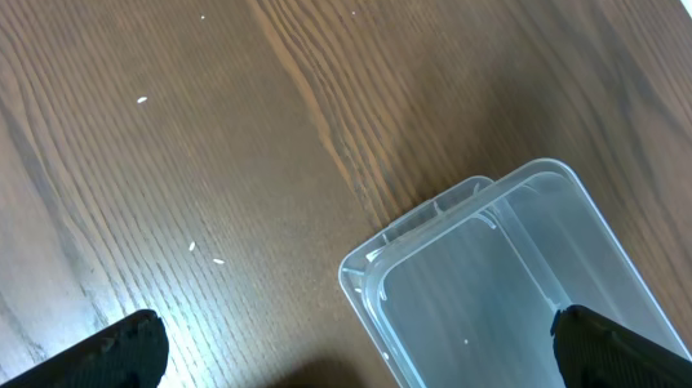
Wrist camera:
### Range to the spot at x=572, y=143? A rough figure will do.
about 35 cm

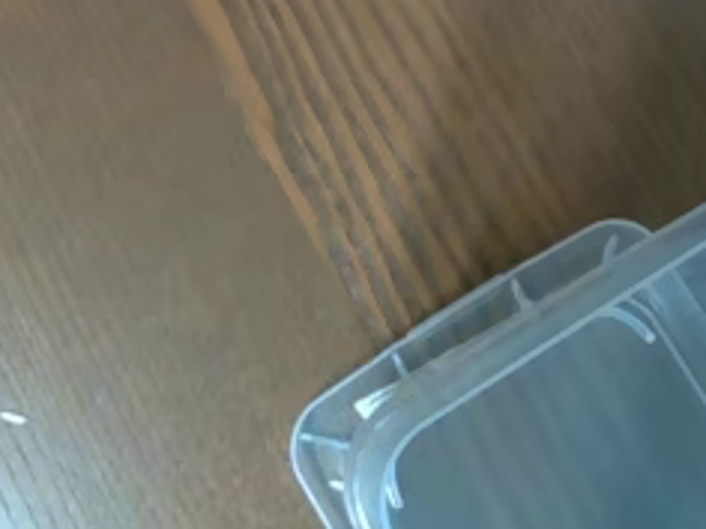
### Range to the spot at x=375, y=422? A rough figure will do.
about 31 cm

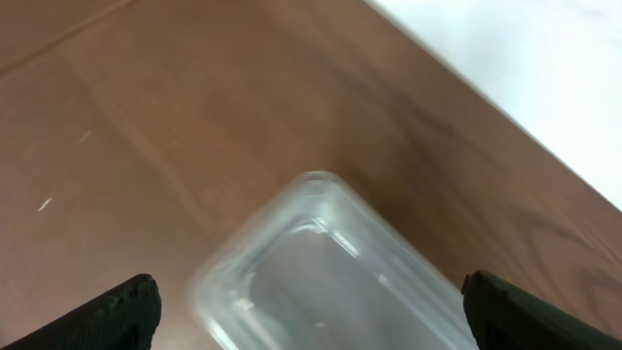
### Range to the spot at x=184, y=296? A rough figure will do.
about 32 cm

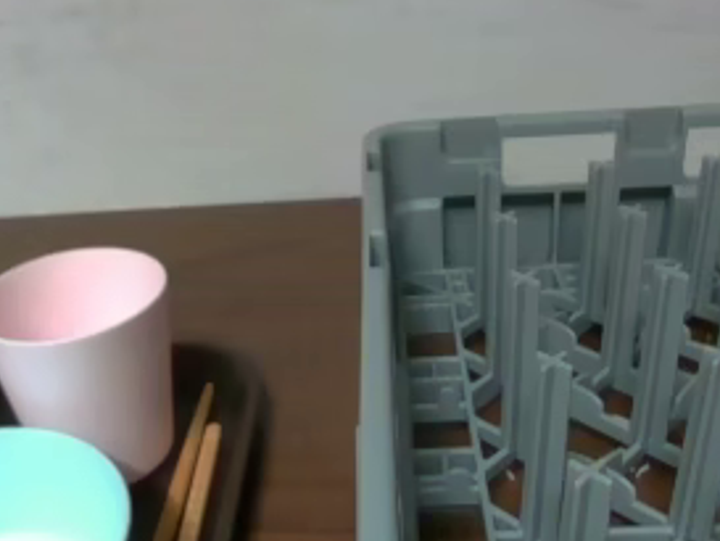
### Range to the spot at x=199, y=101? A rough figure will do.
about 60 cm

